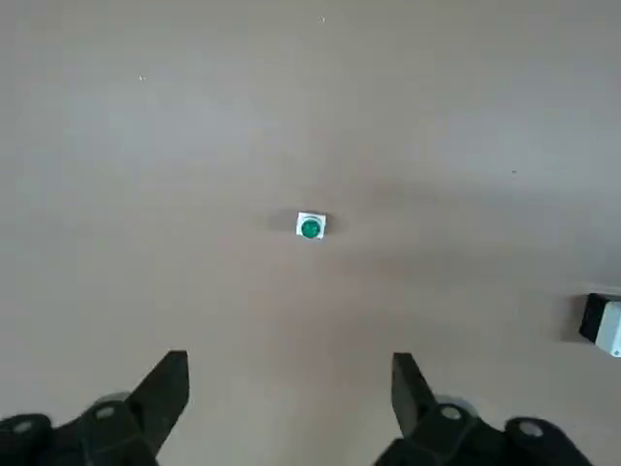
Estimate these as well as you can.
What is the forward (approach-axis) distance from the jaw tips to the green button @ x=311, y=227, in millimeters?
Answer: 336 mm
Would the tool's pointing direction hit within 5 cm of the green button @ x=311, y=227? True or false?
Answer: true
